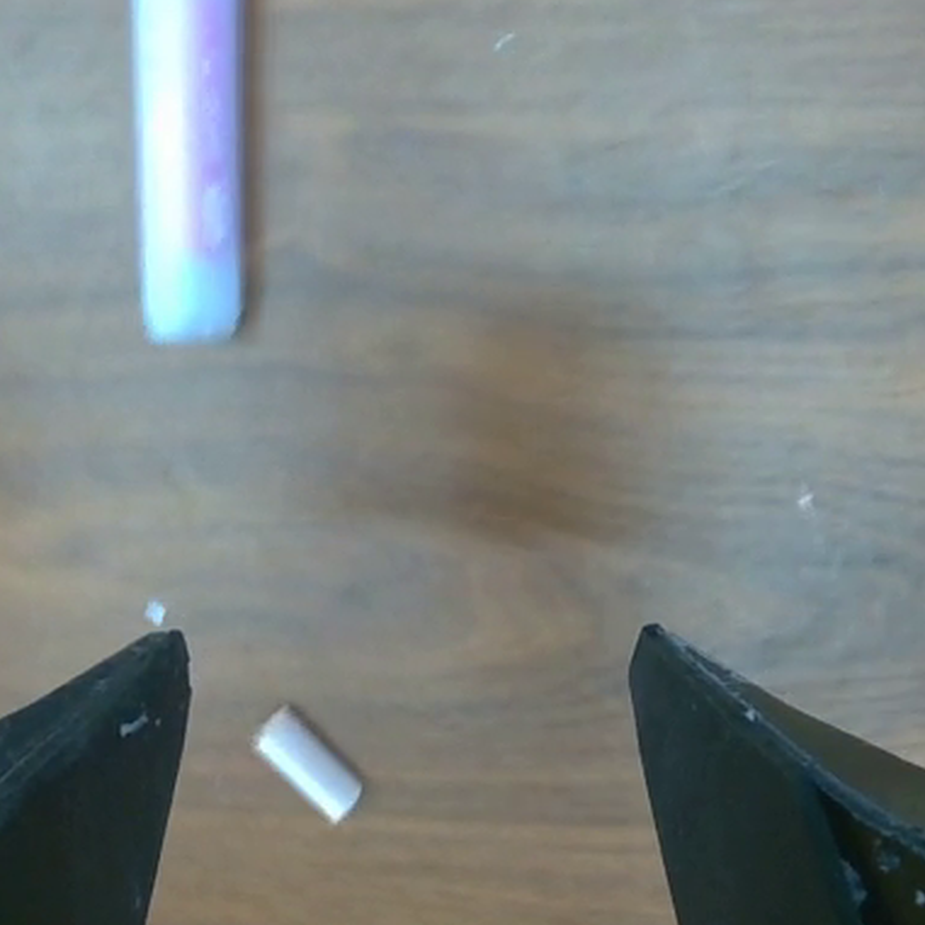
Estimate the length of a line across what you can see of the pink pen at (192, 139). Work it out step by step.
True span ≈ 2.1 cm
Opposite edges: (139, 139), (241, 139)
Apparent span = 241 − 139 = 102 px
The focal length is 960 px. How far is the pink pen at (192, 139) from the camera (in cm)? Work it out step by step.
Depth = focal length × true span ÷ apparent span = 960 × 2.1 ÷ 102 = 19.8 cm
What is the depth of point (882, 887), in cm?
6.9
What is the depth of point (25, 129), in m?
0.221
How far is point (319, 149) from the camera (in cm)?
21.4
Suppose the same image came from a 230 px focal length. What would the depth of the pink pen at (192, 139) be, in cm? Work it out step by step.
Depth = focal length × true span ÷ apparent span = 230 × 2.1 ÷ 102 = 4.7 cm
